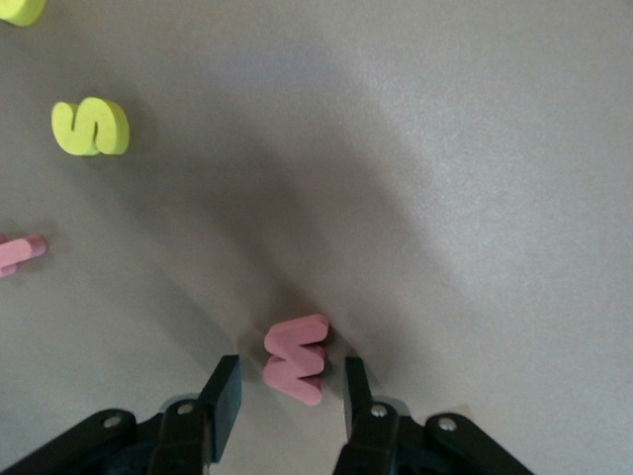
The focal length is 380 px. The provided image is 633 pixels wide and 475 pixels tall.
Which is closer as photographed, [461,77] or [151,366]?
[461,77]

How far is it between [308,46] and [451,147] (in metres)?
0.06

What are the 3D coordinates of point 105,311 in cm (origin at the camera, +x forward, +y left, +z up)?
(15.9, 9.0, -3.0)

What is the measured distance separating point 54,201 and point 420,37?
15.3 cm

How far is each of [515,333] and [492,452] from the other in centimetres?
6.5

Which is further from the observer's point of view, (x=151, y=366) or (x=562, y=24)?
(x=151, y=366)

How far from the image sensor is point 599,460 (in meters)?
0.16

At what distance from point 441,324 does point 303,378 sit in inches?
2.32

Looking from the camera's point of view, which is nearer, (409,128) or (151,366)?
(409,128)

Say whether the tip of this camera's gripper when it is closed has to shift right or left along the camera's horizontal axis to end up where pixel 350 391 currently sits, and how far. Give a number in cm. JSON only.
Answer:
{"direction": "right", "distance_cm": 2.2}

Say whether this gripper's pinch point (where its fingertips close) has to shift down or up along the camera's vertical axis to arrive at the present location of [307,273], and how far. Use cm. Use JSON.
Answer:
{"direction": "up", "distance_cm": 4.6}

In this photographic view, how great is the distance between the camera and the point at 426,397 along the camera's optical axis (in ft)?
0.51

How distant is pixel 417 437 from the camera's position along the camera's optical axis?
0.360ft

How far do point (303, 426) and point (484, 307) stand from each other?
0.09 meters

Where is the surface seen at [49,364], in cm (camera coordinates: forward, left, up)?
(16.6, 11.8, -5.5)

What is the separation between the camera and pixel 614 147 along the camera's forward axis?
134 millimetres

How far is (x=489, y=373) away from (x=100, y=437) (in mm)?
137

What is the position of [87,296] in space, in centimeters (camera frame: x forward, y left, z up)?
(15.9, 9.7, -2.4)

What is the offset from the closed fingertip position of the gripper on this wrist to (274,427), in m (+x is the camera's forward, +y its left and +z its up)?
(0.000, 0.008, -0.022)

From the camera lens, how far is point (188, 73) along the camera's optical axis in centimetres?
14.0

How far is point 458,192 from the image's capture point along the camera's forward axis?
0.14 m

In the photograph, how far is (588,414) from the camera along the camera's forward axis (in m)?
0.15

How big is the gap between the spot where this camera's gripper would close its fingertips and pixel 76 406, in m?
0.10

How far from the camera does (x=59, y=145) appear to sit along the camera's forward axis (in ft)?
0.49

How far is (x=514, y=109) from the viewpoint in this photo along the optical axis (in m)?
0.13
